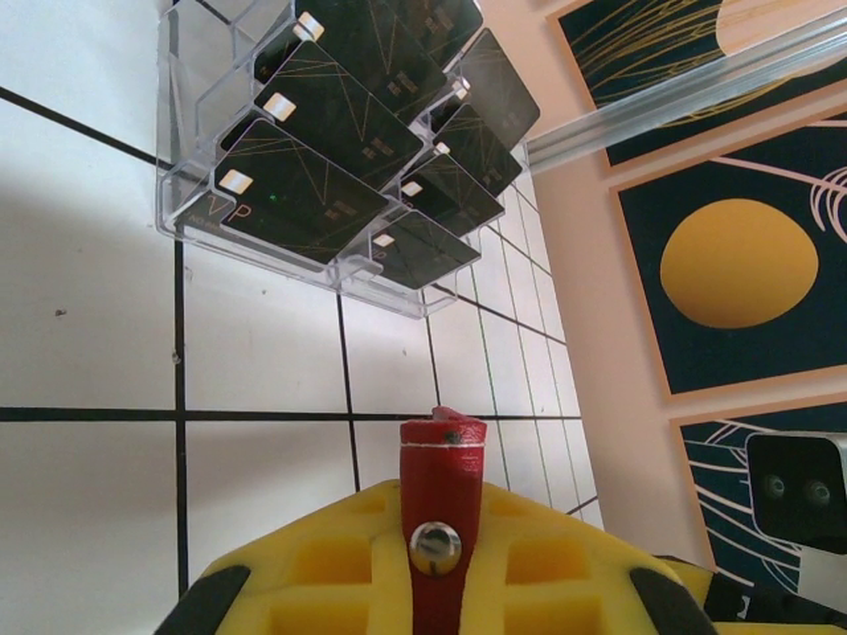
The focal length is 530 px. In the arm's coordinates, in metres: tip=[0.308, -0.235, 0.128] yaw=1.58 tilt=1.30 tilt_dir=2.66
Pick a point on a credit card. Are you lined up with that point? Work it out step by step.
Credit card: pixel (312, 98)
Going straight down, the gripper lands at: (60, 556)
Gap right in the image: about 0.004 m
Gap up in the image: about 0.163 m
Image right, in the arm's axes = (cos(yaw), sin(yaw)) = (cos(1.58), sin(1.58)) = (-0.009, 1.000)
Image up, in the arm's axes = (-sin(yaw), cos(yaw)) = (-1.000, -0.009)
Move = gap right * image right + gap up * image up = 0.004 * (-0.009, 1.000) + 0.163 * (-1.000, -0.009) = (-0.163, 0.003) m
Target = tip + move = (0.308, -0.235) + (-0.163, 0.003) = (0.145, -0.232) m
Distance to move = sqrt((-0.163)^2 + 0.003^2) = 0.163 m
Lined up (within 0.02 m)? 0.163 >= 0.02, so no
